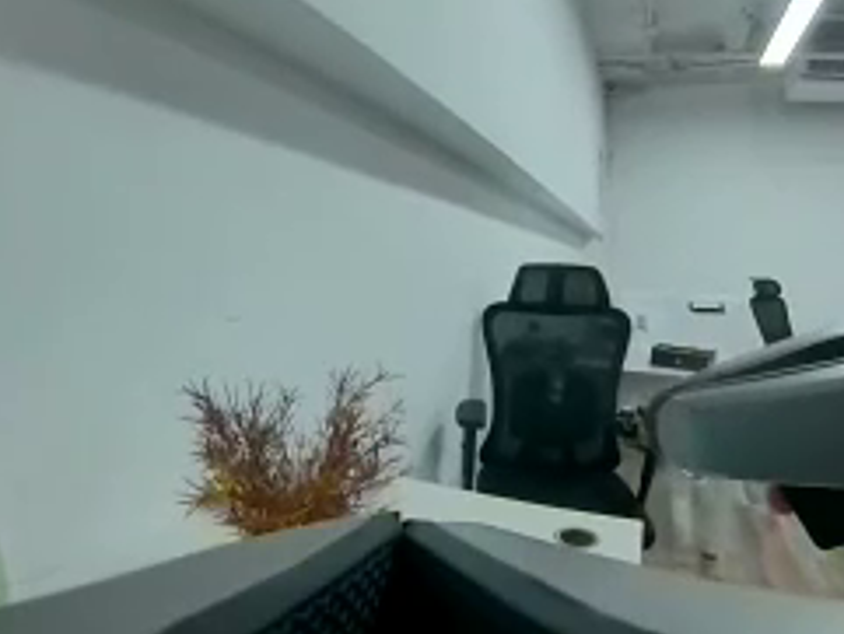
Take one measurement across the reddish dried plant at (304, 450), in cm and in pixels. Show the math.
Physical size ≈ 20.9 cm
Endpoints: (193, 462), (403, 441)
Apparent size = √((403 - 193)² + (462 - 441)²) = 211 px
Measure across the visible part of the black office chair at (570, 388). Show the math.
Physical size ≈ 42.3 cm
Endpoints: (492, 388), (618, 388)
Apparent size = 618 - 492 = 126 px
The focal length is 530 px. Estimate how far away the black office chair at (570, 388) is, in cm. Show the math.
Distance from the camera = focal length × physical size / apparent size = 530 × 42.3 / 126 = 177.9 cm
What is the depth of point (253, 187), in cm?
78.3
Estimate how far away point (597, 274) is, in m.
1.744
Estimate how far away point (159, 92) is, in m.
0.610
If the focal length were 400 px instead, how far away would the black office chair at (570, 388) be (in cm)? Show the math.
Distance from the camera = focal length × physical size / apparent size = 400 × 42.3 / 126 = 134.3 cm
